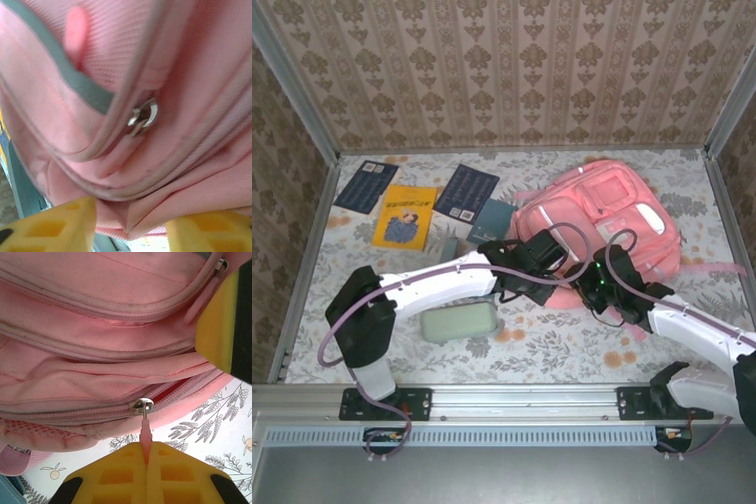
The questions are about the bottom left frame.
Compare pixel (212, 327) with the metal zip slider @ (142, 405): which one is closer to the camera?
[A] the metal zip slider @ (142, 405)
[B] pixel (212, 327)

B

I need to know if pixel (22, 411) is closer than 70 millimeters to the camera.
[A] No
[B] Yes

A

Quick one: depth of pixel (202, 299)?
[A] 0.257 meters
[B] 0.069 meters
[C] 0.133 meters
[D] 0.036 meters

C

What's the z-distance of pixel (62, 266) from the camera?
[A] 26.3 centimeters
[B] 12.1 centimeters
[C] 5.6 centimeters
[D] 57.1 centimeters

B

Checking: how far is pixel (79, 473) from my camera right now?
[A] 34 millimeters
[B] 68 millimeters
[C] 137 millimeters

B

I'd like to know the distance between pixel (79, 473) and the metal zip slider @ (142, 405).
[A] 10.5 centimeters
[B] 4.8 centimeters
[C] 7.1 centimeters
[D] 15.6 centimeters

C

